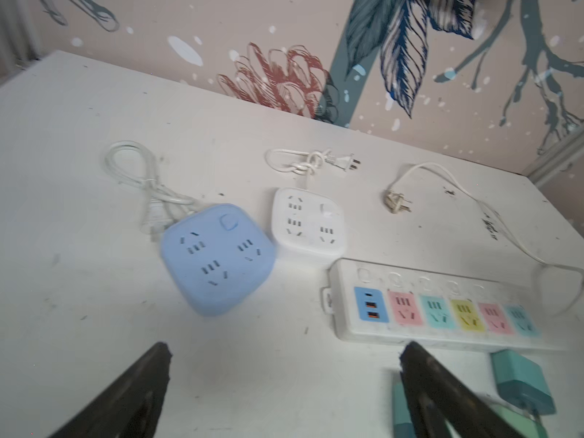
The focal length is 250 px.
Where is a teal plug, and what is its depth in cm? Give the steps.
Position in the image: (522, 388)
Endpoints: (497, 390), (544, 377)
Apparent span = √((544 - 497)² + (390 - 377)²) = 49 px
True span ≈ 5.1 cm
Distance = focal length · true span / apparent span = 250 · 5.1 / 49 = 26.0 cm
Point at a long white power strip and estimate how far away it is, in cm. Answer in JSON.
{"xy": [391, 304], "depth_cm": 26.5}
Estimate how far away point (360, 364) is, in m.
0.248
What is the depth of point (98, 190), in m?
0.287
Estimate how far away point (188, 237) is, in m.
0.248
